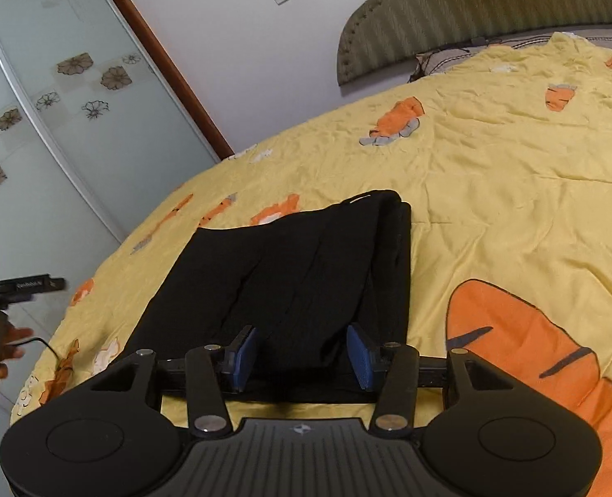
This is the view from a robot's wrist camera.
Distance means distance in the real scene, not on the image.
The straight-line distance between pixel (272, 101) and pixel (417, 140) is 118.7 cm.
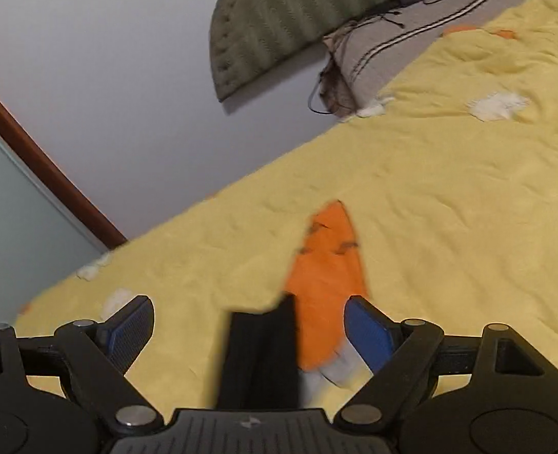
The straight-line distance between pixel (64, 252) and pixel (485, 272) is 145.7 cm.
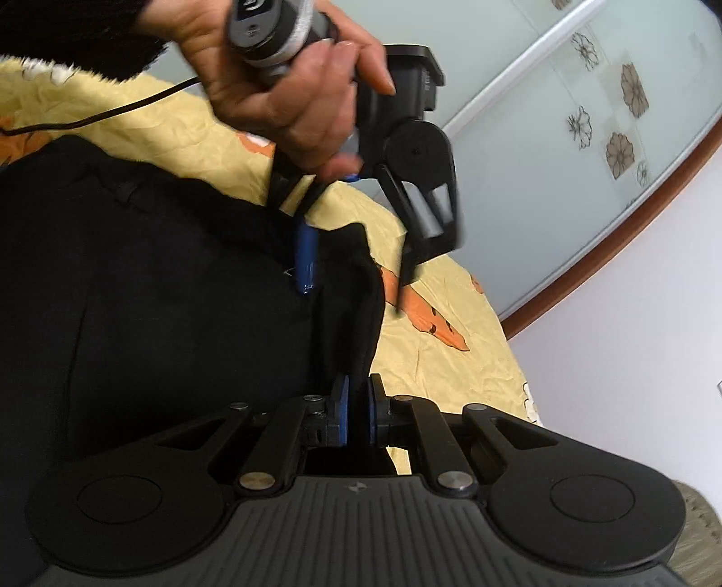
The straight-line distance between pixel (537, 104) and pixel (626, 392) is 100.8 cm.
